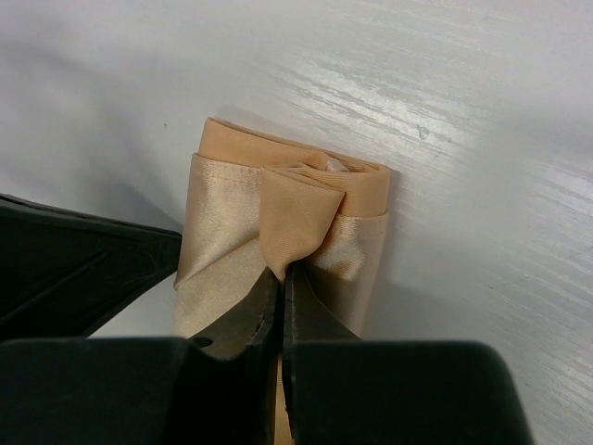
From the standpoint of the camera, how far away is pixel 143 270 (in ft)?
0.53

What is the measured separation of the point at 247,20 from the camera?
0.482ft

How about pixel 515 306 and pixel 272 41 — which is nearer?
pixel 515 306

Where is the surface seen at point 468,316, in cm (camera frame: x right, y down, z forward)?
(5.9, 3.2, 12.7)

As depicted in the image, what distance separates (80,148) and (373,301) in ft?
0.60

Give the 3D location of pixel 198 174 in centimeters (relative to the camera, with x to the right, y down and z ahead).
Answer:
(-4.2, -2.1, 15.4)

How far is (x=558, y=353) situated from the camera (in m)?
0.12

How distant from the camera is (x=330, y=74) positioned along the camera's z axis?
0.444 feet

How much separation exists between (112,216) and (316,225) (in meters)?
0.13

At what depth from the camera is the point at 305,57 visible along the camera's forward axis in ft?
0.46

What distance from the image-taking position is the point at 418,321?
135mm

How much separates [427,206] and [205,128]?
9.5 cm

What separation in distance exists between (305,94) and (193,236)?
76 millimetres

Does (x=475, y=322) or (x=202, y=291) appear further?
(x=202, y=291)

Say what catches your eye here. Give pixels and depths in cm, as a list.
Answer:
- napkin [232, 200]: 14.9 cm

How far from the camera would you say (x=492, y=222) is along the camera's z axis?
11.9 centimetres

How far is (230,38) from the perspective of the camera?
5.97 inches
